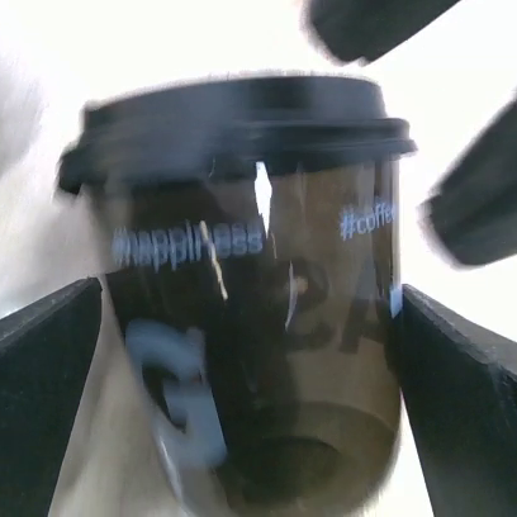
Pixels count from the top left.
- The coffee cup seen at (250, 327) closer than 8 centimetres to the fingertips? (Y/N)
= Y
